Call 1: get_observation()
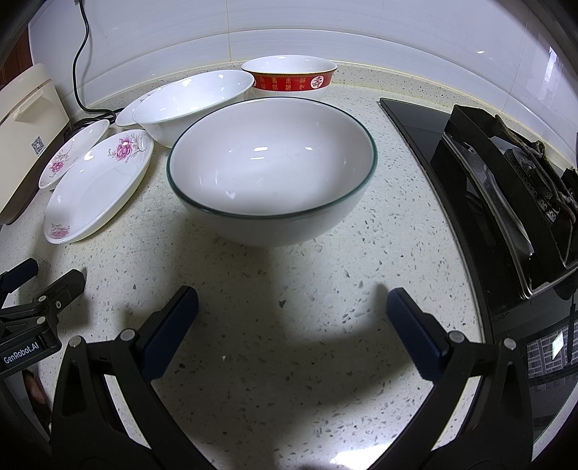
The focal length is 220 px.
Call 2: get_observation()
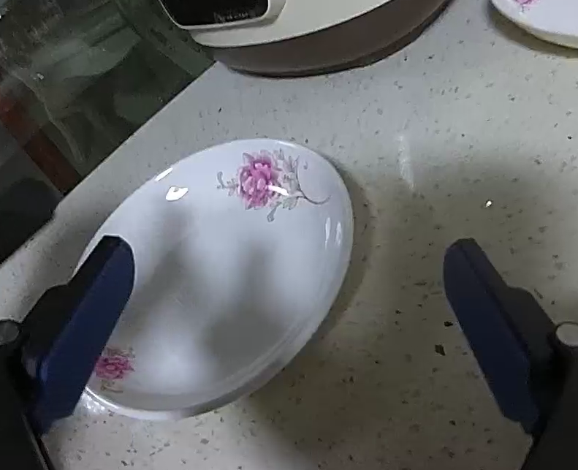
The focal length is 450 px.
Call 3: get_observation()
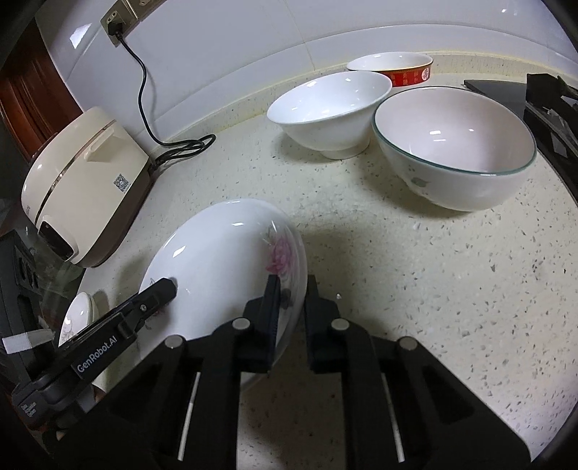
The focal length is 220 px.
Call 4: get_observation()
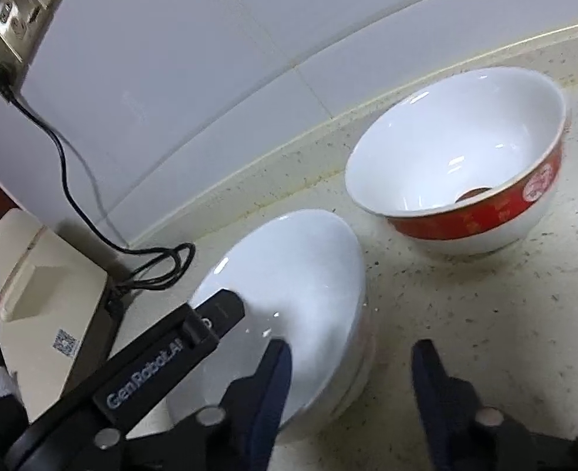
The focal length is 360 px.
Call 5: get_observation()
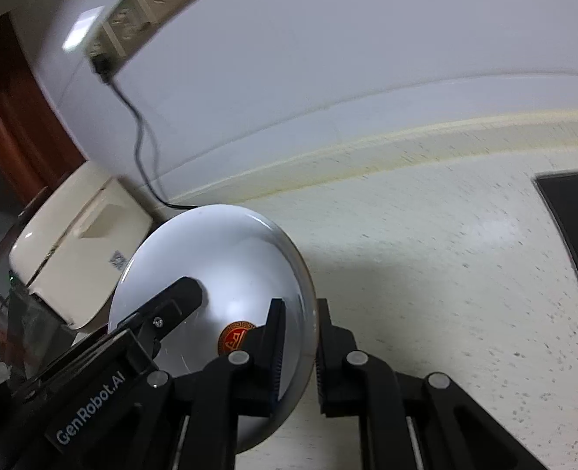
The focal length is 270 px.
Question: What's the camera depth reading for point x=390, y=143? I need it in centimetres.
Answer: about 29.1cm

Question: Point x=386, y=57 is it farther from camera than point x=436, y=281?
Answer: yes

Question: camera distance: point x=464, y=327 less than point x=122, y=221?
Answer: yes

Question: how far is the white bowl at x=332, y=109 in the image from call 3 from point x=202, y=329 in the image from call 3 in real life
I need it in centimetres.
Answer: about 23.6cm

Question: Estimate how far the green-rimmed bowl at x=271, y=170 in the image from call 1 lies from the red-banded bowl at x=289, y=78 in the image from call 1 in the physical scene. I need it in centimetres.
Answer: about 10.2cm

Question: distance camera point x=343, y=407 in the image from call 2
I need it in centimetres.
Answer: about 14.8cm

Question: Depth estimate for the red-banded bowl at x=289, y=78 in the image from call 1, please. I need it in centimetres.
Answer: about 17.5cm

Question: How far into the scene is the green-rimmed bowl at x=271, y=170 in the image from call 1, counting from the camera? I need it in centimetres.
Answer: about 15.6cm

